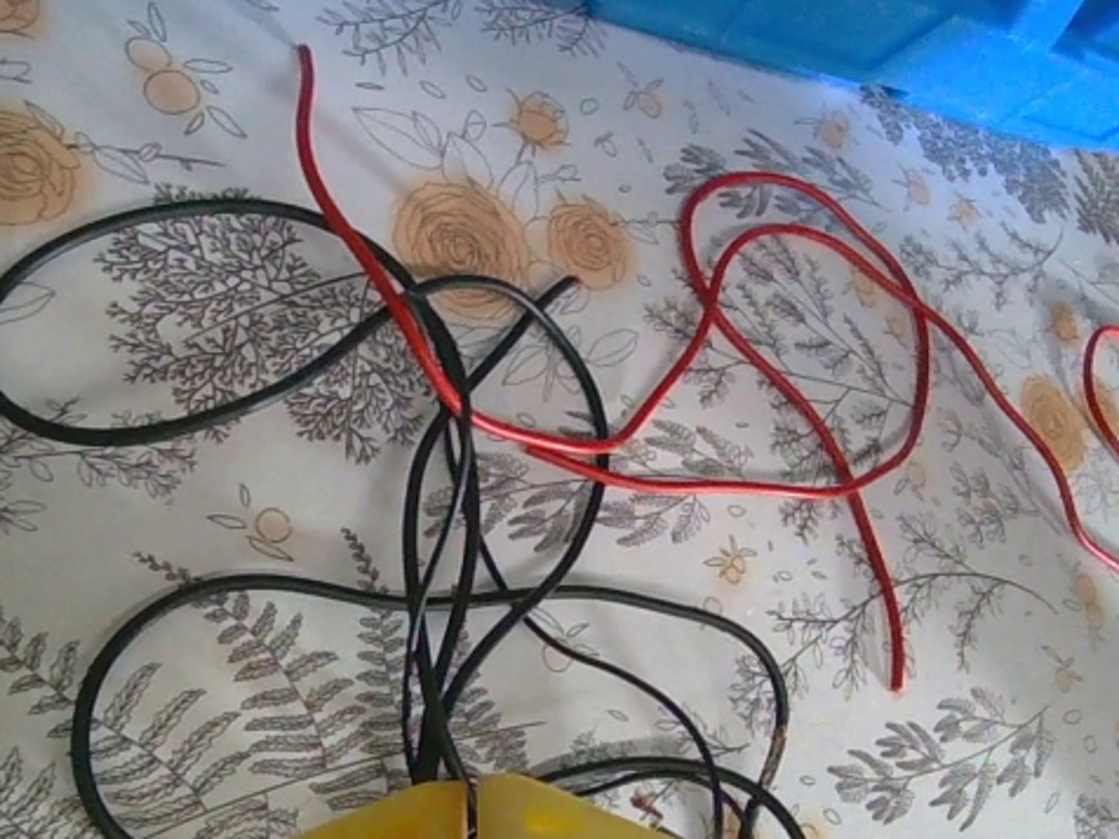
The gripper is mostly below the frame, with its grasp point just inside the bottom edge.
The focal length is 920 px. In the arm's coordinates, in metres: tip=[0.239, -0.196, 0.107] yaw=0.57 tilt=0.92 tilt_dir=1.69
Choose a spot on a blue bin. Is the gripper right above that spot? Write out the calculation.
Blue bin: pixel (1052, 34)
Where the gripper would land: (227, 825)
Offset right in the image ≈ 0.240 m
Offset up in the image ≈ 0.245 m
Image right, in the arm's axes = (cos(yaw), sin(yaw)) = (cos(0.57), sin(0.57)) = (0.842, 0.540)
Image up, in the arm's axes = (-sin(yaw), cos(yaw)) = (-0.540, 0.842)
Move = offset right × image right + offset up × image up = 0.240 × (0.842, 0.540) + 0.245 × (-0.540, 0.842) = (0.070, 0.336) m
Target = tip + move = (0.239, -0.196) + (0.070, 0.336) = (0.309, 0.140) m
Length of the move = √(0.070² + 0.336²) = 0.343 m
Lined up (within 0.02 m)? 0.343 ≥ 0.02, so no
